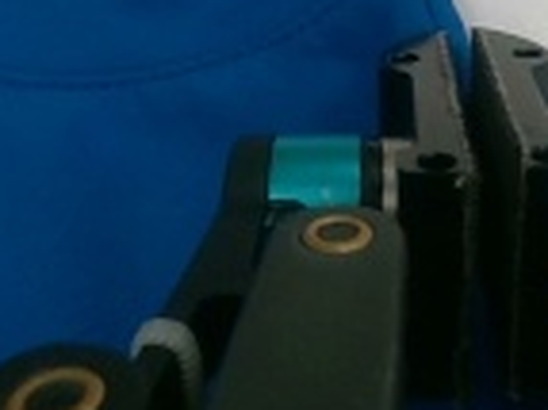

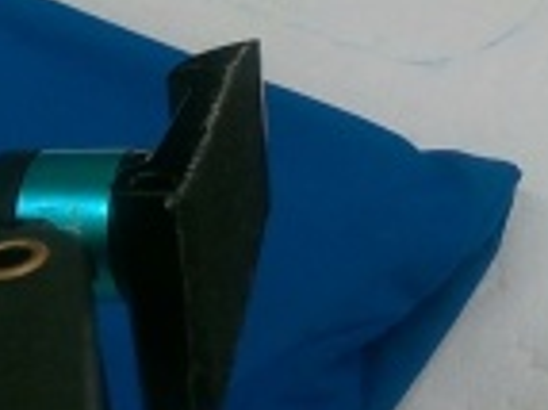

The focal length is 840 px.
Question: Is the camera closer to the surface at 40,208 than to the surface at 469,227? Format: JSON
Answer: {"estimate": true}

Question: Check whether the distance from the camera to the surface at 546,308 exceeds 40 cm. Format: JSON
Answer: {"estimate": false}

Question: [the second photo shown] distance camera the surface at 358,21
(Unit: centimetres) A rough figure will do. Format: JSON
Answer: {"estimate_cm": 25}

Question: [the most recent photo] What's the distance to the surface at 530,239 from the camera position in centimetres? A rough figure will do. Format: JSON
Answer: {"estimate_cm": 20}

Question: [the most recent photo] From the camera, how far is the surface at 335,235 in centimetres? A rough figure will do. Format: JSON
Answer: {"estimate_cm": 20}

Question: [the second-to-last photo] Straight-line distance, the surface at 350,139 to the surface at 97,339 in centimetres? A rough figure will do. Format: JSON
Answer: {"estimate_cm": 4}

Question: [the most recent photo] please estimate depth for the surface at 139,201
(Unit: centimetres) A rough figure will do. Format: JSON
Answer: {"estimate_cm": 8}

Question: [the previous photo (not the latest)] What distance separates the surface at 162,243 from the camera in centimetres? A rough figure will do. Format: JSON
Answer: {"estimate_cm": 11}

